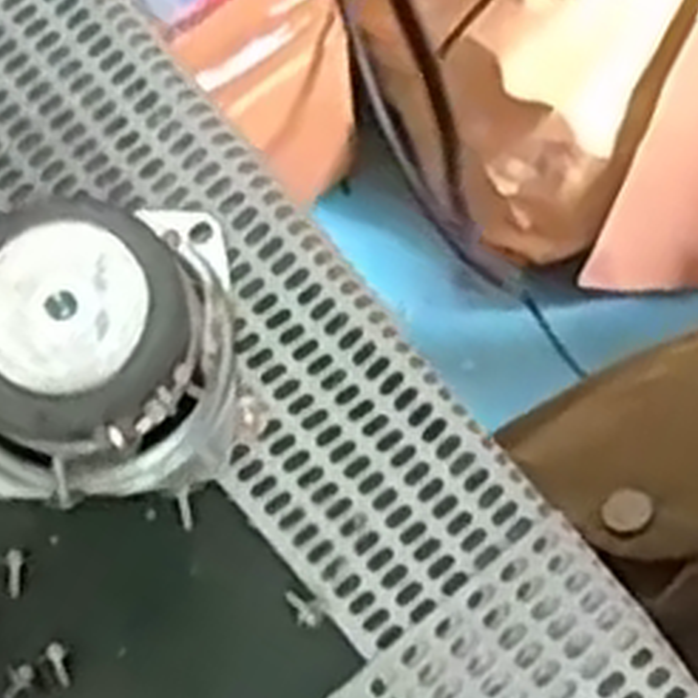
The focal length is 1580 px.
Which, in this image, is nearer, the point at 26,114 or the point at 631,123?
the point at 26,114

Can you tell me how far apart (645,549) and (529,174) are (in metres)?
0.55

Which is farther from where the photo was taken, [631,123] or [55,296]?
[631,123]

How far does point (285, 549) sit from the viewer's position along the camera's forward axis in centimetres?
29.6

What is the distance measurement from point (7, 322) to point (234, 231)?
0.176 ft

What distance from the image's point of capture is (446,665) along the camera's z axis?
0.946ft

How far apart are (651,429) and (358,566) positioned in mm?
195

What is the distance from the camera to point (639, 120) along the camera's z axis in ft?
3.16

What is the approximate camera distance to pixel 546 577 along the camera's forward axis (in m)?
0.29

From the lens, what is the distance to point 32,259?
0.28 meters

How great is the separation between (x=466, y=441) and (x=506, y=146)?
0.69m

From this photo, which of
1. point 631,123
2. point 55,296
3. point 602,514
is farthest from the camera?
point 631,123

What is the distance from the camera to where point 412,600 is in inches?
11.53

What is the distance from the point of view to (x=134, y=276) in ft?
0.92

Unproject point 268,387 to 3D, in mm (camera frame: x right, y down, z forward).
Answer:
(-16, 7, 304)

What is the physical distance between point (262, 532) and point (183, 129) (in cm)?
8.4

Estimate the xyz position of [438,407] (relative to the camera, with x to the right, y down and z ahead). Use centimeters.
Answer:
(1.7, 1.1, 30.0)

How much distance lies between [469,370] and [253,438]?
0.76 m

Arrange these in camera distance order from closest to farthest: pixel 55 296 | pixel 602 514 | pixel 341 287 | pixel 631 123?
1. pixel 55 296
2. pixel 341 287
3. pixel 602 514
4. pixel 631 123

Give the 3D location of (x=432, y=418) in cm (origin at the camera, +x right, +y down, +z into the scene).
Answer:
(1.6, 1.3, 30.1)

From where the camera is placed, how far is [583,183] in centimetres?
97.3

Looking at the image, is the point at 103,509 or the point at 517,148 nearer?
the point at 103,509

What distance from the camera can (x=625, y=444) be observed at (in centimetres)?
46.9
